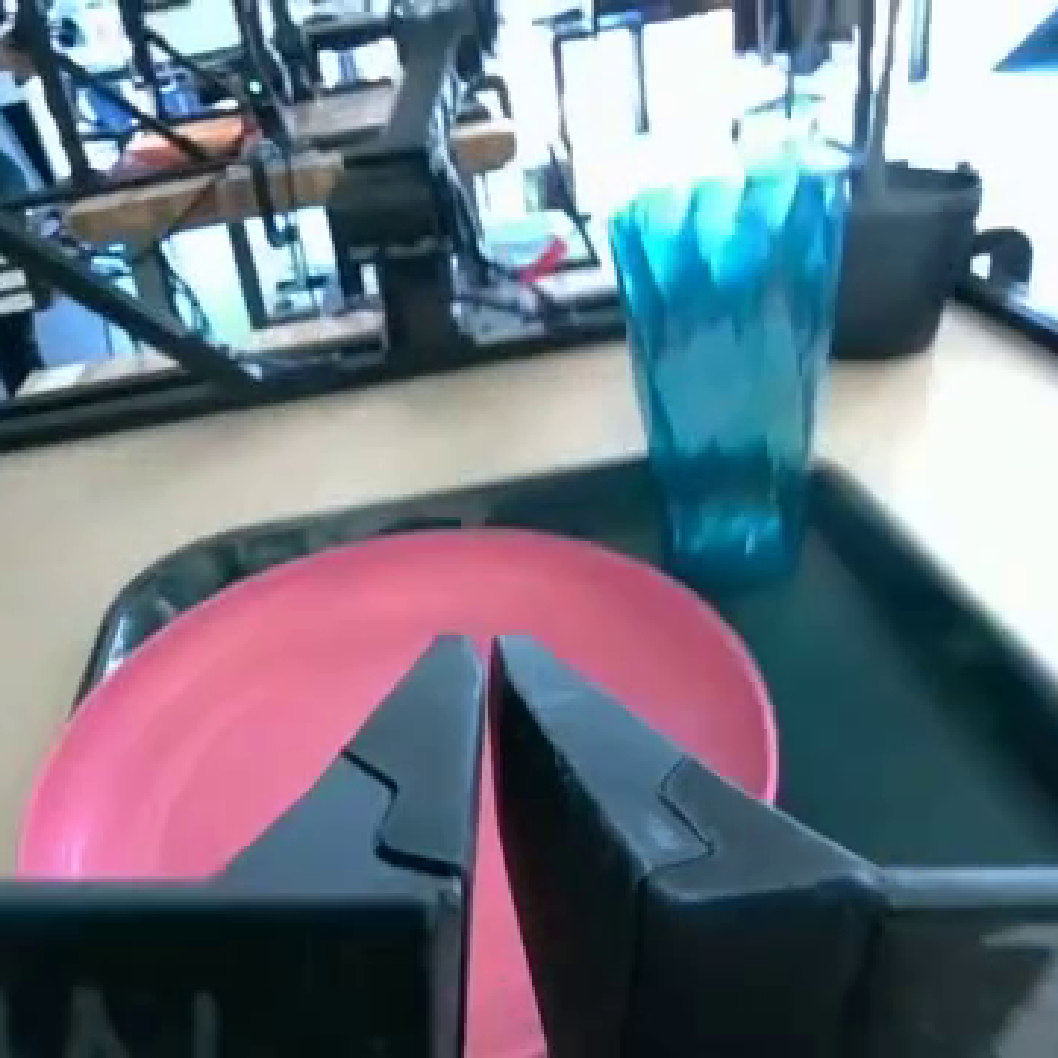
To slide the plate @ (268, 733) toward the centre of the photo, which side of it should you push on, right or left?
left
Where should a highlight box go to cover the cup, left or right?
right
